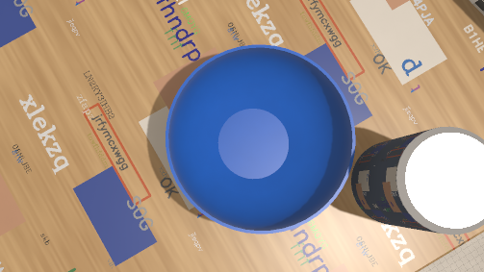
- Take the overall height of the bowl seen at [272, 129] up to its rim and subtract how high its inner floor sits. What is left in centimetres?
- 6cm
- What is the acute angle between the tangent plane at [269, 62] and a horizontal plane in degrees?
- 64°
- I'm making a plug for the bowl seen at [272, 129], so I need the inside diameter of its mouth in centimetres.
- 13cm
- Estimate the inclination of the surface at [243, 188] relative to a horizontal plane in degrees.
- 32°
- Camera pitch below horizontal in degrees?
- 83°
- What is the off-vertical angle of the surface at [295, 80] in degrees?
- 36°
